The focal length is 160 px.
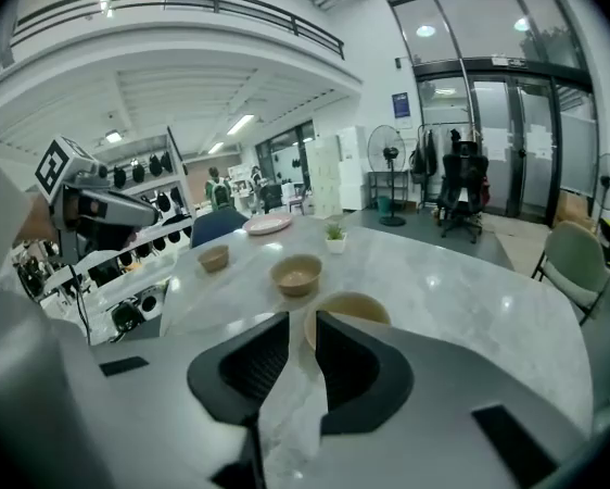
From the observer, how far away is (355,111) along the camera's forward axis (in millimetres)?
2608

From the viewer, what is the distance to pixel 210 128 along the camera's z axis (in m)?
3.081

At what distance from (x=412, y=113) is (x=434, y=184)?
1308mm

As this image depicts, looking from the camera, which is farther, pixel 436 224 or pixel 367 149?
pixel 367 149

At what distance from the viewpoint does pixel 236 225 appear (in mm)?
1009

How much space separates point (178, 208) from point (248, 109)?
280.2cm

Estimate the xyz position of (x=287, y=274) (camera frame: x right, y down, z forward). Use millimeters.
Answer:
(-43, 73, 397)

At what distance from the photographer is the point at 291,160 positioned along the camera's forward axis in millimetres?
4668

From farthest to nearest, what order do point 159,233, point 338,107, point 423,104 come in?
point 338,107, point 423,104, point 159,233

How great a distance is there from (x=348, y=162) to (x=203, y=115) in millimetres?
3104

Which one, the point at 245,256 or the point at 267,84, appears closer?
the point at 245,256

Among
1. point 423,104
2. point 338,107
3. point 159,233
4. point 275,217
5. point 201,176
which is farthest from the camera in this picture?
point 201,176

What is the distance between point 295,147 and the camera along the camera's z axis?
433.8 centimetres

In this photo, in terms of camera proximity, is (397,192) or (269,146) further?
(269,146)

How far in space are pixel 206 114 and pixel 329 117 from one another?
103.44 inches

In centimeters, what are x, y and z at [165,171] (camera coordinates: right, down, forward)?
(-162.1, -82.4, 143.2)

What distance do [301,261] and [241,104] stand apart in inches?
125.80

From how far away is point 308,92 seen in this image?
101.34 inches

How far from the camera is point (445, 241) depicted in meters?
1.619

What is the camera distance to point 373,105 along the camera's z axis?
233.3 cm

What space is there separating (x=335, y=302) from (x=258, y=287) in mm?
207

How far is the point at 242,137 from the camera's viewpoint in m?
4.388

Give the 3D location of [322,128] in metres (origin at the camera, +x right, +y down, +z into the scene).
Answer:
(0.431, -2.670, 3.263)
